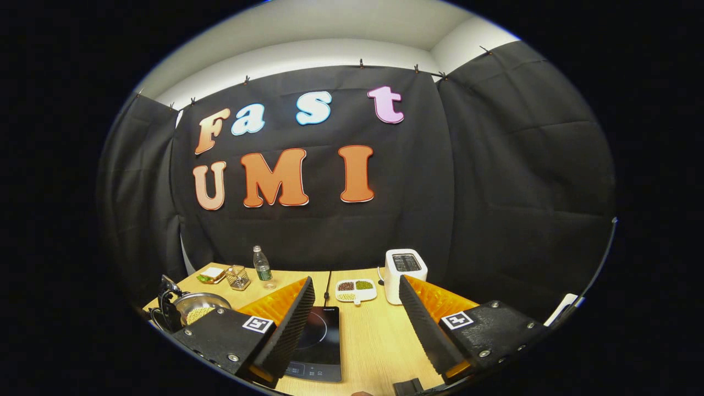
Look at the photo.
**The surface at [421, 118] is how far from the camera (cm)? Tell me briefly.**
Relative to the camera, the surface at [421, 118] sits at a depth of 84.6 centimetres.

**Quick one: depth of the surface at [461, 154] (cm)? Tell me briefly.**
Along the camera's viewing axis, the surface at [461, 154] is 80.3 centimetres out.

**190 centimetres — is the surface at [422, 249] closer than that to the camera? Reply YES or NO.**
YES

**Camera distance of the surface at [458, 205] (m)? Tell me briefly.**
The surface at [458, 205] sits 0.838 metres from the camera.

